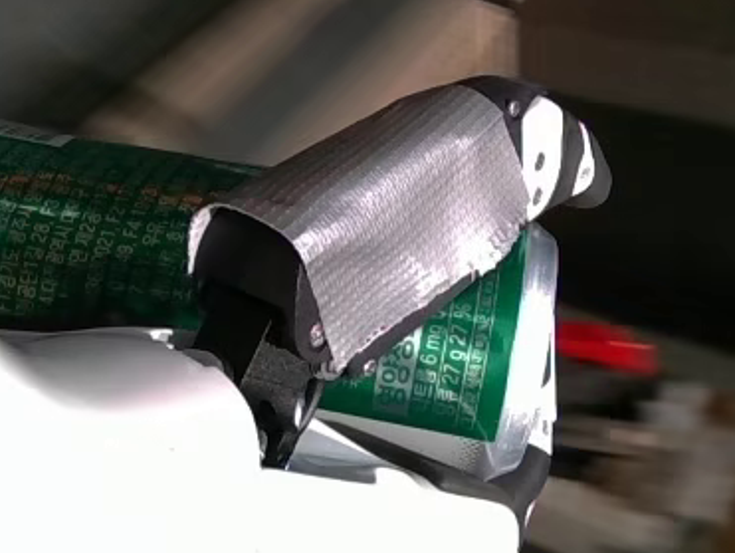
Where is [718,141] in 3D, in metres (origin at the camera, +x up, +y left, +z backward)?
(0.405, -1.056, -2.248)

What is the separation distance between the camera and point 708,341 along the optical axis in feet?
9.375

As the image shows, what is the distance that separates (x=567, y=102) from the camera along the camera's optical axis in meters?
2.364

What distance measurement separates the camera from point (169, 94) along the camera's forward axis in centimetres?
30.4

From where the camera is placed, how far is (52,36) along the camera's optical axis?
25.1 cm

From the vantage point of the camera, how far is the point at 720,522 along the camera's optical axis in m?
3.757

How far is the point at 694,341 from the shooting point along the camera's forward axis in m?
2.879

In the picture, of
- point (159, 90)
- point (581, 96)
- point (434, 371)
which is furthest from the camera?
point (581, 96)

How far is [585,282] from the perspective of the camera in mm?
2925

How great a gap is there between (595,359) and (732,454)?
2.629 meters

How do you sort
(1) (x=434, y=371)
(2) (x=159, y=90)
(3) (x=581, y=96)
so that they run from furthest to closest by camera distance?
(3) (x=581, y=96) → (2) (x=159, y=90) → (1) (x=434, y=371)

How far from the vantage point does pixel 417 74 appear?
0.299 m

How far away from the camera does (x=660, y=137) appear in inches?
91.53

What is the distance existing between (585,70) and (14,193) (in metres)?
2.295

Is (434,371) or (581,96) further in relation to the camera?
(581,96)

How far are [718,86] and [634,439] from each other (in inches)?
50.59

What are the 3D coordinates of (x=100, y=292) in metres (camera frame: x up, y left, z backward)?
(-0.003, 0.047, -0.142)

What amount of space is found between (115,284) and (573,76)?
7.610ft

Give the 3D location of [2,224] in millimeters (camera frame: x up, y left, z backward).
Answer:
(10, 66, -145)

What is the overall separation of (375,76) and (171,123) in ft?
0.269

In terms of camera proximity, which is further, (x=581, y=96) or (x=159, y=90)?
(x=581, y=96)

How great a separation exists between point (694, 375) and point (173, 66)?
298.2cm
